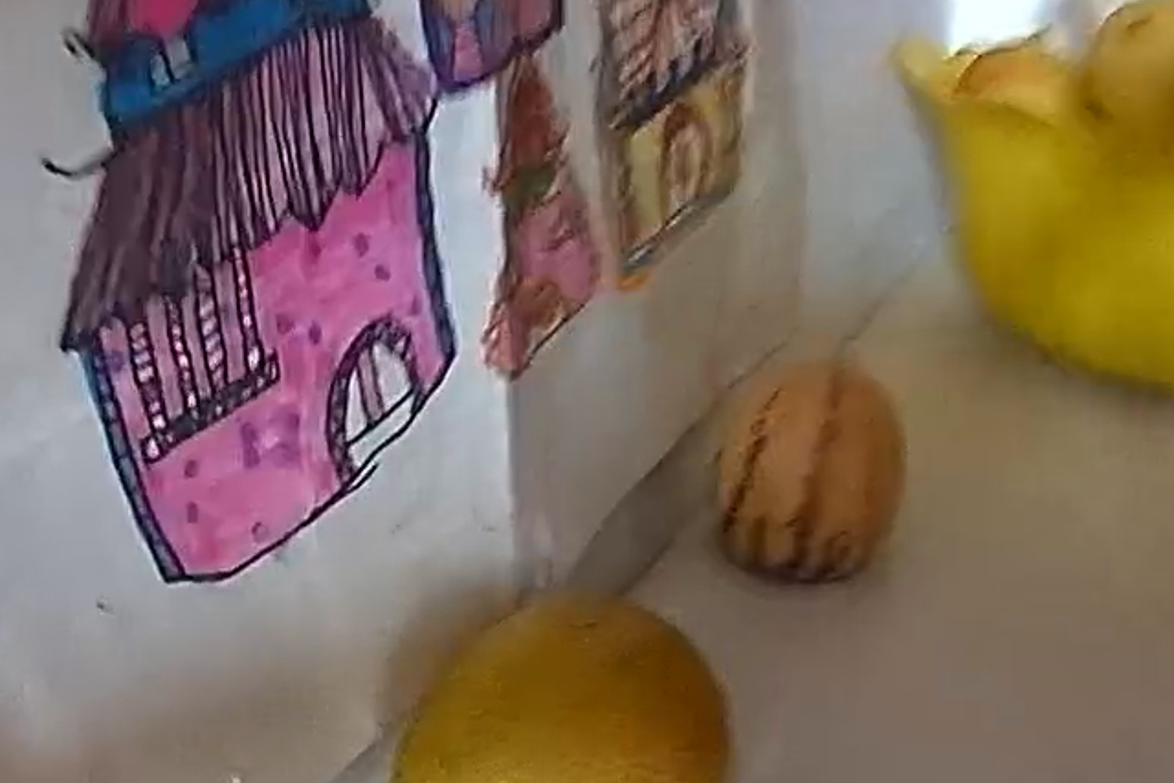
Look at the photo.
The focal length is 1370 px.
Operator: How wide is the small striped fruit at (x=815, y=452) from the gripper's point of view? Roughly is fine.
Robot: About 5 cm
